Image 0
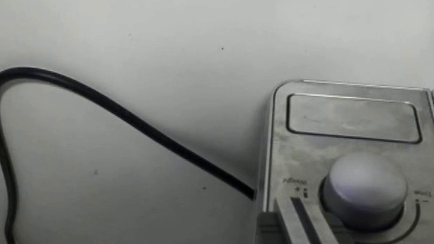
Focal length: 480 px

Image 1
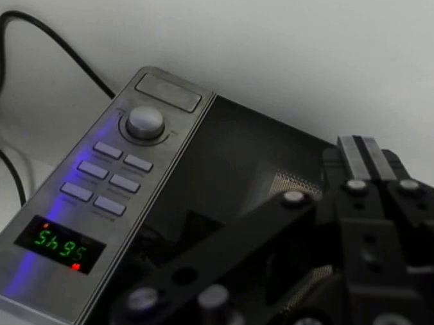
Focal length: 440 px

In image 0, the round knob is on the right.
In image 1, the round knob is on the left.
